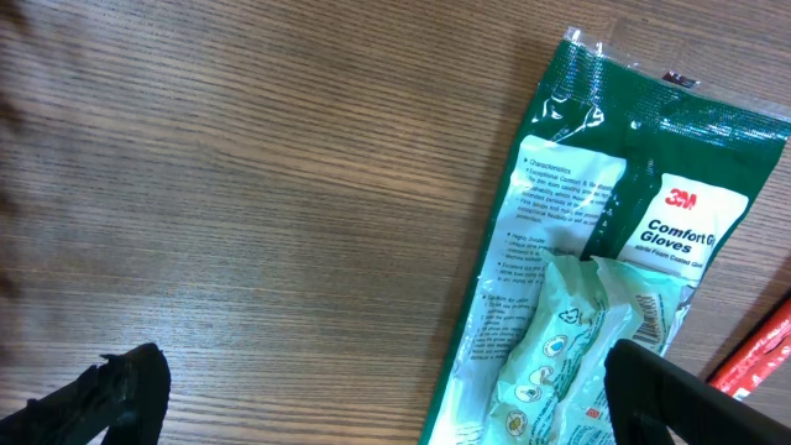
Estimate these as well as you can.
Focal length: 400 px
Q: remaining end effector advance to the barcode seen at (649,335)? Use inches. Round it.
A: about 3 in
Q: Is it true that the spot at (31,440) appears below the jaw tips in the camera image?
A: yes
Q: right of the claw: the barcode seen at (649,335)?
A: yes
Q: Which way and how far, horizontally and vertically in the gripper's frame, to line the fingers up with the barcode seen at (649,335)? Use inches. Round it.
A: right: 5 in and down: 2 in
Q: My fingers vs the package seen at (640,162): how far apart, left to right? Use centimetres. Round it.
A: right: 11 cm
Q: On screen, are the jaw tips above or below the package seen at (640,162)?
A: below
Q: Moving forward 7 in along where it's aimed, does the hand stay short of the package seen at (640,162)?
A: no
